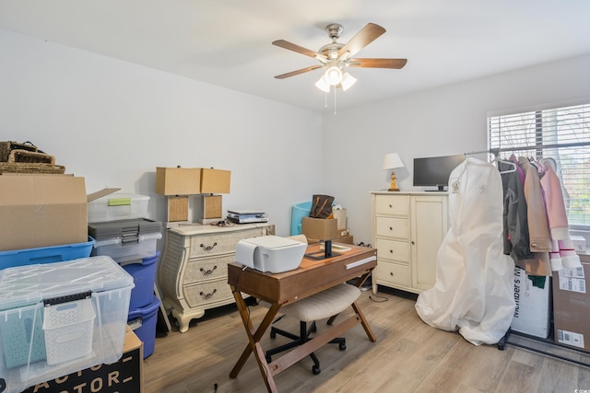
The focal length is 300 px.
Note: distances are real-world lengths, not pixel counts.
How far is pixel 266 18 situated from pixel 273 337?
2.46 metres

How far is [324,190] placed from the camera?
4.70 meters

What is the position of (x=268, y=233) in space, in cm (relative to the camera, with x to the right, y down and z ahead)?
(-29, 41, 332)

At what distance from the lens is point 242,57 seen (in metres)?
2.64

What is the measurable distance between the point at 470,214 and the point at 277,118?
261cm

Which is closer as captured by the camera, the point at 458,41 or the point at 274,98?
the point at 458,41

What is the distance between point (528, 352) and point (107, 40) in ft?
13.4

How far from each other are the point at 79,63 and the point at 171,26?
3.26ft

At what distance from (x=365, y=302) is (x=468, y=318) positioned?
3.44 feet

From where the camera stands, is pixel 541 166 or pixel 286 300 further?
pixel 541 166

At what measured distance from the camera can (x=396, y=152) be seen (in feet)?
12.7

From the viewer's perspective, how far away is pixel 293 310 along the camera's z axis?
1.95 m

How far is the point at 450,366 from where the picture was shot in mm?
2109

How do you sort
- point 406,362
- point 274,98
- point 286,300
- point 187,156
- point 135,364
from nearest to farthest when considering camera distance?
point 135,364, point 286,300, point 406,362, point 187,156, point 274,98

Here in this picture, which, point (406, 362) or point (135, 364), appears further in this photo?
point (406, 362)

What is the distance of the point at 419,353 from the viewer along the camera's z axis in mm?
2283

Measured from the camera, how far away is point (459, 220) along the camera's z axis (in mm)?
2619

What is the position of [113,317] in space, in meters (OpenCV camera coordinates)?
(-0.69, 0.46, 1.13)

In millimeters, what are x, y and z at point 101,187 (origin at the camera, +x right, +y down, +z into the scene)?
(-1696, -81, 2605)

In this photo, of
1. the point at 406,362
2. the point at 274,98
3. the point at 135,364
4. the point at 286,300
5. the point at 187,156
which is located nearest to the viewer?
the point at 135,364

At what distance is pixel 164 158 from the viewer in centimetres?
301

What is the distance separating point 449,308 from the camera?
2.62 metres

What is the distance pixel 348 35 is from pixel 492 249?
208cm
